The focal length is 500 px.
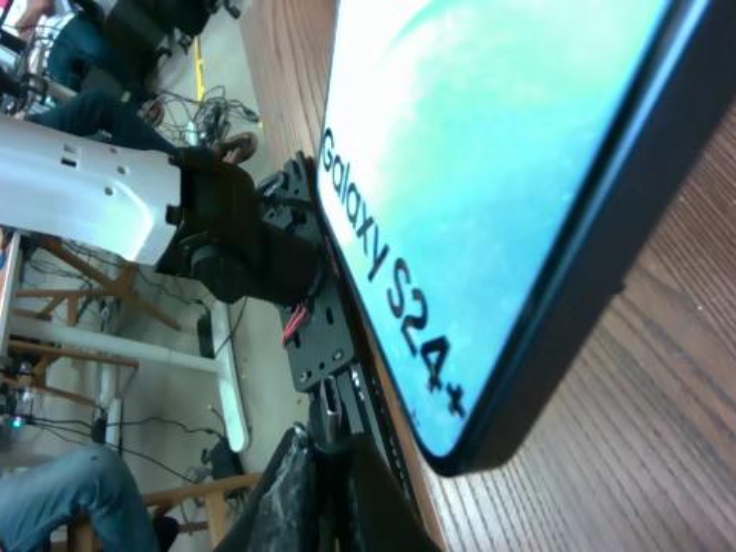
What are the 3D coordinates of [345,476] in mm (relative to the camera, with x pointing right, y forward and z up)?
(-4, 78, -31)

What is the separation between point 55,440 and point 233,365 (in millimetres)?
1482

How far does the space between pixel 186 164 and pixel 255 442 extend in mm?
1779

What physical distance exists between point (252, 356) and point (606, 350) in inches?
76.78

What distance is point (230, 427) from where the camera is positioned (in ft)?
6.517

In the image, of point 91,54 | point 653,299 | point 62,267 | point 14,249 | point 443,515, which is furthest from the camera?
point 91,54

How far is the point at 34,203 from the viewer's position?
28.2 cm

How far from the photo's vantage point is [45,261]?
118.46 inches

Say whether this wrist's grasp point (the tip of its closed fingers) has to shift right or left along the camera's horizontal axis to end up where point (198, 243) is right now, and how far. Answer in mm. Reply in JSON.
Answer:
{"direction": "left", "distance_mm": 108}

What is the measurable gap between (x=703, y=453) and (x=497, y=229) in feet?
0.876

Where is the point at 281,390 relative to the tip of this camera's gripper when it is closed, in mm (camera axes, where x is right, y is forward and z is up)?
(-334, 1828, -409)

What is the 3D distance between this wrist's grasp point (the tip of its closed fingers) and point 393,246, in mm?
48

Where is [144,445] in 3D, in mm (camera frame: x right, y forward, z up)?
(-1082, 2351, -821)

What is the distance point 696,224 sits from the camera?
11.05 inches

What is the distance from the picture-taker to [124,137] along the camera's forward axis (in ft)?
6.777

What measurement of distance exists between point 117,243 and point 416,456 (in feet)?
0.816

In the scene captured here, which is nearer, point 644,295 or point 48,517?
point 644,295

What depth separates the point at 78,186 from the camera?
28.5cm

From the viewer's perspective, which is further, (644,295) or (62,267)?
(62,267)

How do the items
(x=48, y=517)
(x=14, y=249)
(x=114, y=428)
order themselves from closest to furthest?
1. (x=48, y=517)
2. (x=14, y=249)
3. (x=114, y=428)

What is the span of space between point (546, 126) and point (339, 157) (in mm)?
52

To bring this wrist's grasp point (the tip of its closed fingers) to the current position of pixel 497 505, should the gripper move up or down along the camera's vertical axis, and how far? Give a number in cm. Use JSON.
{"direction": "down", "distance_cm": 10.3}

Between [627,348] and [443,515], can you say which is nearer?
[627,348]

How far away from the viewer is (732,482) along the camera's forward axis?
23.8cm

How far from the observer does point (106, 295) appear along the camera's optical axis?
292.1 cm

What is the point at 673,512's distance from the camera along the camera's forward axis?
0.248 meters

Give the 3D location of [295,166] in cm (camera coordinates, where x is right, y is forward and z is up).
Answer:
(-7.8, 52.8, 11.7)
